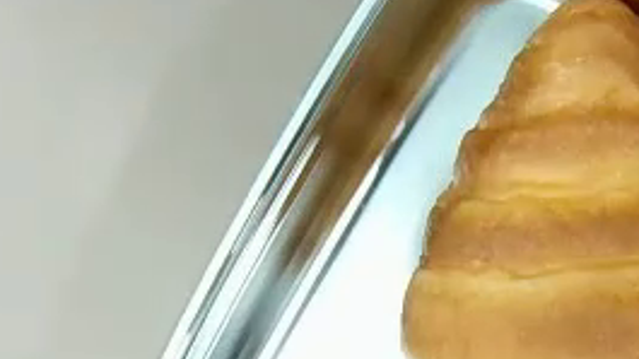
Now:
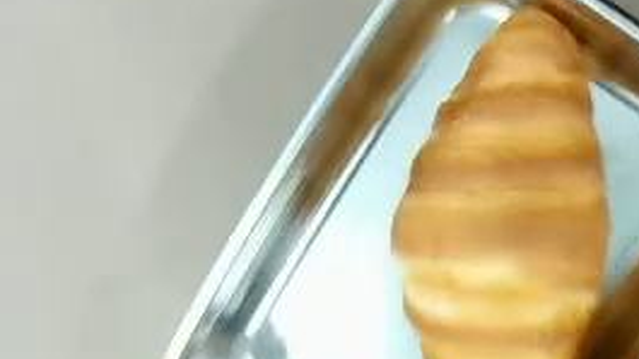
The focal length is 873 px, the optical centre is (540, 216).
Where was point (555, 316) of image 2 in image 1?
out of view
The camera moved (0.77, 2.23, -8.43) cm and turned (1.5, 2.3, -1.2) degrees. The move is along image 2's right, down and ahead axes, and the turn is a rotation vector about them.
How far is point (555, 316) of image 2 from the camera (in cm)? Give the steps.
In image 1: out of view, so can't triangulate
Depth ≈ 26.6 cm
